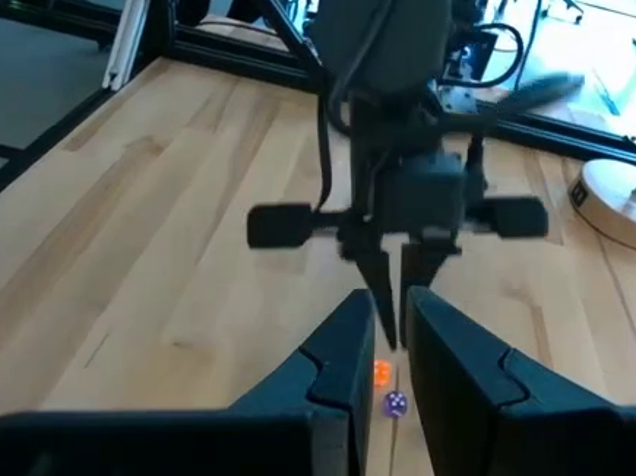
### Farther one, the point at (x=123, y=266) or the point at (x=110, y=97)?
point at (x=110, y=97)

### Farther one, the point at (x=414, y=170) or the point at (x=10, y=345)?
point at (x=10, y=345)

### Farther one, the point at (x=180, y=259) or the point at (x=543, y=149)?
point at (x=543, y=149)

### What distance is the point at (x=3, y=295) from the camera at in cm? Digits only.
36.0

